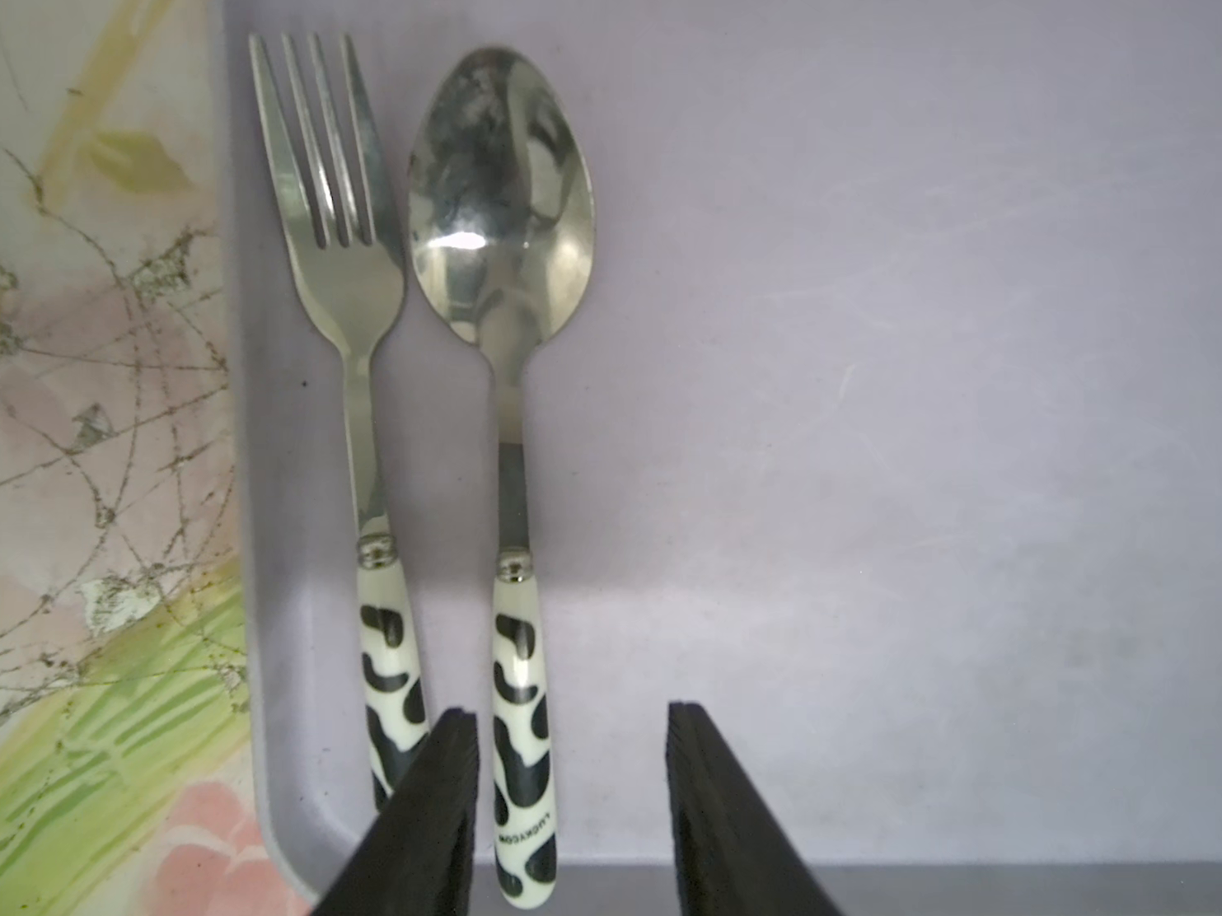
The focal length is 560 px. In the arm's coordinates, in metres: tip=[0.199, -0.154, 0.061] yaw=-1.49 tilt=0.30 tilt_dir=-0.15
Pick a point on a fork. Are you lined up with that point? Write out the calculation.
Fork: at (340, 225)
Going straight down, the gripper lands at: (561, 600)
Offset right in the picture ≈ -0.047 m
Offset up in the picture ≈ 0.085 m
Picture right, in the arm's axes = (cos(yaw), sin(yaw)) = (cos(-1.49), sin(-1.49)) = (0.081, -0.997)
Picture up, in the arm's axes = (-sin(yaw), cos(yaw)) = (0.997, 0.081)
Move = offset right · picture right + offset up · picture up = -0.047 · (0.081, -0.997) + 0.085 · (0.997, 0.081) = (0.081, 0.054) m
New position = tip + move = (0.199, -0.154) + (0.081, 0.054) = (0.280, -0.100) m
Length of the move = √(0.081² + 0.054²) = 0.097 m
Lined up (within 0.02 m)? 0.097 ≥ 0.02, so no
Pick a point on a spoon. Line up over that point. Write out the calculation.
Spoon: at (503, 208)
Going straight down, the gripper lands at: (561, 600)
Offset right in the picture ≈ -0.012 m
Offset up in the picture ≈ 0.087 m
Picture right, in the arm's axes = (cos(yaw), sin(yaw)) = (cos(-1.49), sin(-1.49)) = (0.081, -0.997)
Picture up, in the arm's axes = (-sin(yaw), cos(yaw)) = (0.997, 0.081)
Move = offset right · picture right + offset up · picture up = -0.012 · (0.081, -0.997) + 0.087 · (0.997, 0.081) = (0.086, 0.019) m
New position = tip + move = (0.199, -0.154) + (0.086, 0.019) = (0.285, -0.135) m
Length of the move = √(0.086² + 0.019²) = 0.088 m
Lined up to begin with (within 0.02 m)? 0.088 ≥ 0.02, so no
